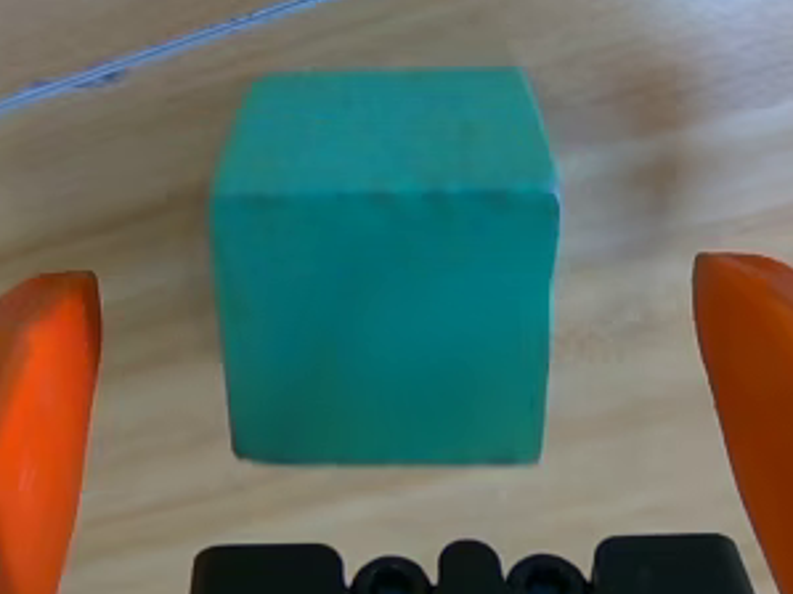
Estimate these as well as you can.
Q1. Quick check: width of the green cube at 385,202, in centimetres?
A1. 3.9 centimetres

